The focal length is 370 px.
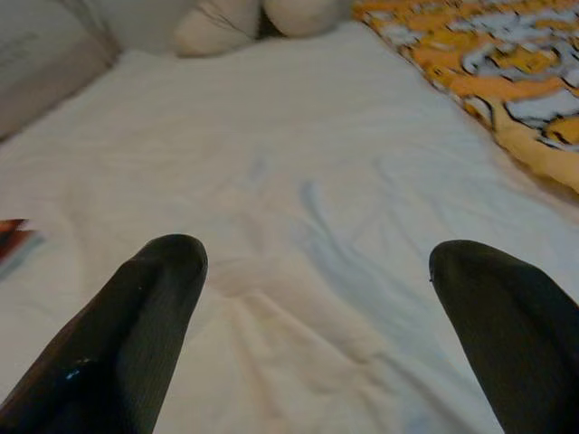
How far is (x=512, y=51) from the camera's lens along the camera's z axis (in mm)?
651

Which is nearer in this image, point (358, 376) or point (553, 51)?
point (358, 376)

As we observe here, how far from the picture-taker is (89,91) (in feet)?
2.997

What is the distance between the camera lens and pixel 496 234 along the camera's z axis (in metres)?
0.331

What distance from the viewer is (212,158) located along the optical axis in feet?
1.726

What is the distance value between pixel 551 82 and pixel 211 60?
0.773 meters

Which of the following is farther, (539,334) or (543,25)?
(543,25)

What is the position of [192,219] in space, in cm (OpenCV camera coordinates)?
(-11.2, 0.2, 41.0)

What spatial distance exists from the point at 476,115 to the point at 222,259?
39.9 centimetres

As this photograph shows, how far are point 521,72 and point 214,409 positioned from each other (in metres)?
0.634

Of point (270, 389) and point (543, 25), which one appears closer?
point (270, 389)

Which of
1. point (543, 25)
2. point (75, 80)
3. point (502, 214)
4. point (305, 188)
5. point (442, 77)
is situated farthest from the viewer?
point (75, 80)

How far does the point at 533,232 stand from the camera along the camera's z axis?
32.7cm

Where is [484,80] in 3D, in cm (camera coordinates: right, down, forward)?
(29.9, -21.4, 57.1)

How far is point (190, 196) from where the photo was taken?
45.1 centimetres

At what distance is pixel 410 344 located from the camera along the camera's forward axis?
0.251 meters

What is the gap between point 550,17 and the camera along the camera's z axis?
793 mm

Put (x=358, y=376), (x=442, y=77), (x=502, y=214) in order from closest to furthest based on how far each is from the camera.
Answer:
(x=358, y=376), (x=502, y=214), (x=442, y=77)

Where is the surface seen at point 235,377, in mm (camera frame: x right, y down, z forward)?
(-40, 113, 259)

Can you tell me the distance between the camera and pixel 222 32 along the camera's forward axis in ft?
3.310

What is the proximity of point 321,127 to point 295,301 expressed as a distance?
339mm

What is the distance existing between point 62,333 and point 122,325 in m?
0.011

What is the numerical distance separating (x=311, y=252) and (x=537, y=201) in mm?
228
